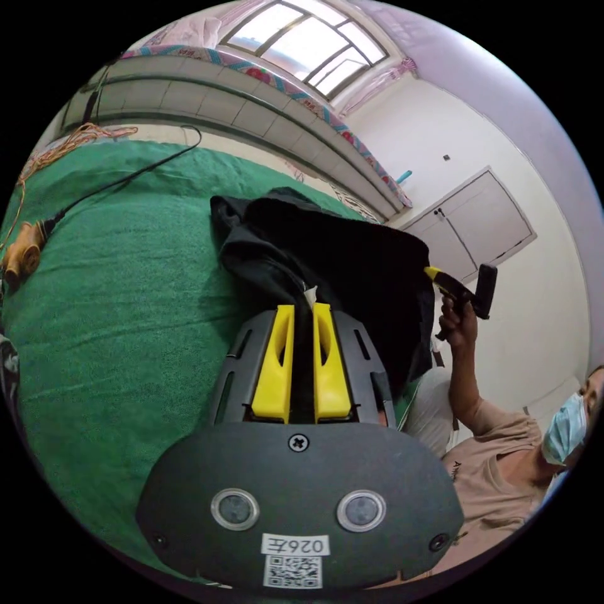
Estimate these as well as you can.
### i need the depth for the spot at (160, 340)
Maybe 13.3 centimetres.

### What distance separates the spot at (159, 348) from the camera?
Roughly 13.0 centimetres from the viewpoint.

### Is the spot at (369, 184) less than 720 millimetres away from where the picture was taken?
No

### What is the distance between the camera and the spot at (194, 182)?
Depth: 23.5 centimetres.

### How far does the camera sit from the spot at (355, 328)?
The spot at (355, 328) sits about 9.8 centimetres away.

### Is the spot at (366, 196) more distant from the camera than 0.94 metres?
Yes

